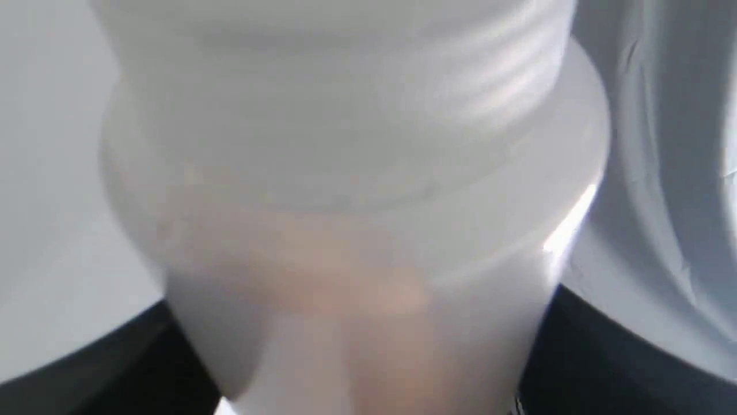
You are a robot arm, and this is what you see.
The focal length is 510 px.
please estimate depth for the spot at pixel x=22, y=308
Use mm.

256 millimetres or so.

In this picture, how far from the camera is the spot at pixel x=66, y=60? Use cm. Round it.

30 centimetres, roughly.

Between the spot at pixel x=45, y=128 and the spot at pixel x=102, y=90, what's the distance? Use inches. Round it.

approx 2 inches

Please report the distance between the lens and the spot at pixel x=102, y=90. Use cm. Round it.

Somewhere near 32 centimetres.

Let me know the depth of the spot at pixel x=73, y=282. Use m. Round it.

Depth: 0.28 metres.

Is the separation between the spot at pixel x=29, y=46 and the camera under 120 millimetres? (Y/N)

N.

